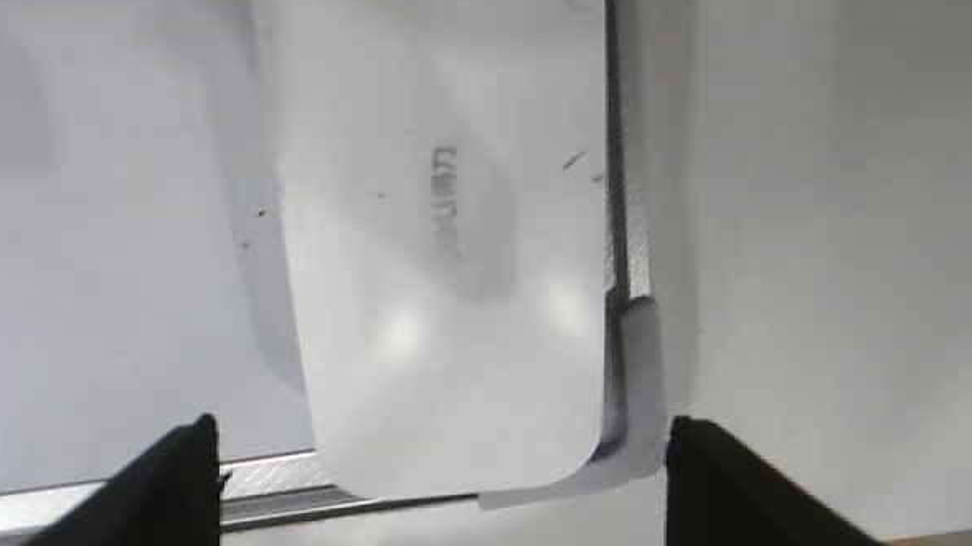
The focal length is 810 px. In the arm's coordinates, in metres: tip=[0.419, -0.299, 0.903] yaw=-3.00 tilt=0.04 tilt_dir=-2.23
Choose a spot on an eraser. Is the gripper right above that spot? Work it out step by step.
Eraser: pixel (444, 221)
Going straight down, the gripper lands at: (429, 354)
Gap right in the picture ≈ 0.003 m
Gap up in the picture ≈ 0.028 m
Picture right, in the arm's axes = (cos(yaw), sin(yaw)) = (cos(-3.00), sin(-3.00)) = (-0.990, -0.141)
Picture up, in the arm's axes = (-sin(yaw), cos(yaw)) = (0.141, -0.990)
Move = gap right × picture right + gap up × picture up = 0.003 × (-0.990, -0.141) + 0.028 × (0.141, -0.990) = (0.001, -0.028) m
Goal = tip + move = (0.419, -0.299) + (0.001, -0.028) = (0.420, -0.327) m
Distance to move = √(0.001² + (-0.028)²) = 0.028 m
Lined up (within 0.02 m)? 0.028 ≥ 0.02, so no
